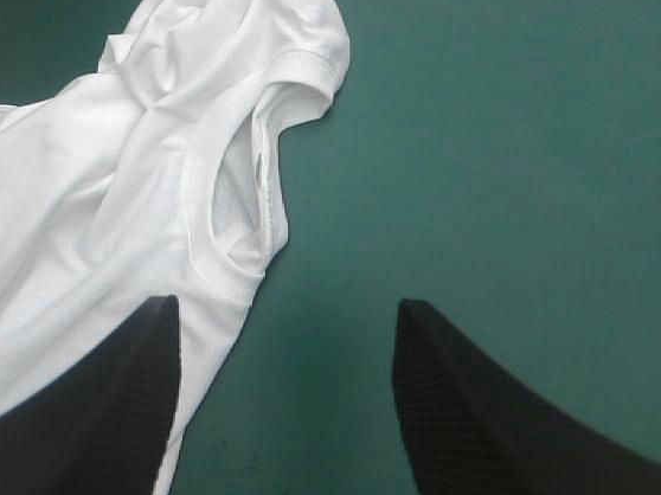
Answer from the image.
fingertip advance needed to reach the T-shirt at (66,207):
24 centimeters
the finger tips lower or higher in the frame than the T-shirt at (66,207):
lower
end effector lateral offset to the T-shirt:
left: 14 centimeters
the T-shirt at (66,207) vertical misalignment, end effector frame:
down: 7 centimeters
